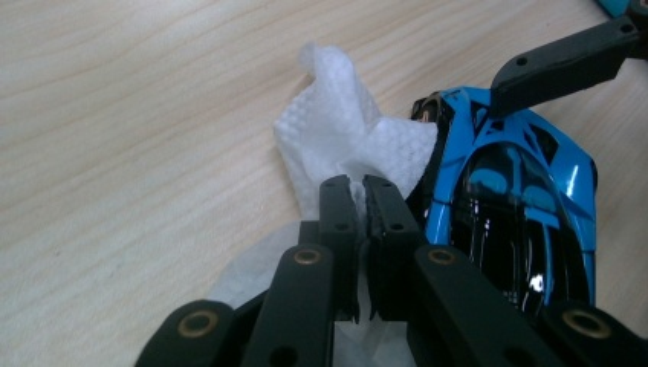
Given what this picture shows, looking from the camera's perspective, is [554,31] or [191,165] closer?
[191,165]

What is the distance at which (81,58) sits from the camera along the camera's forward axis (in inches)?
4.78

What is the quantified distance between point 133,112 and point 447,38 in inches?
5.71

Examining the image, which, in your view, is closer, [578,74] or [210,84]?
[578,74]

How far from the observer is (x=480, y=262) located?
92mm

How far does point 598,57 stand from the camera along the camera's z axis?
9.9cm

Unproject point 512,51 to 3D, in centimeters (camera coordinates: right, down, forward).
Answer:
(9.8, -6.9, 17.2)

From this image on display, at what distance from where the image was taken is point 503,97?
11.2 cm

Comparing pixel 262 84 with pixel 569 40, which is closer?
pixel 569 40

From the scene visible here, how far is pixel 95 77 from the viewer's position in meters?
0.12

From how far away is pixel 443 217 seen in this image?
0.10 meters

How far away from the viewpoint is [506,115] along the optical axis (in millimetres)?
122

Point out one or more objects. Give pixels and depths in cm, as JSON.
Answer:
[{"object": "crumpled white wipe", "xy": [336, 115], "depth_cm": 9.8}]

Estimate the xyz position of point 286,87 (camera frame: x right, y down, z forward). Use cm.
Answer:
(-1.6, -3.9, 13.6)

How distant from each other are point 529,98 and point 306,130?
7.8 centimetres

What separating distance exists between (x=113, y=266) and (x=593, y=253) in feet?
0.51

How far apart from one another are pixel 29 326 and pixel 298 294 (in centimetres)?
8.7

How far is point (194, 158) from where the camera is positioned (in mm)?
118
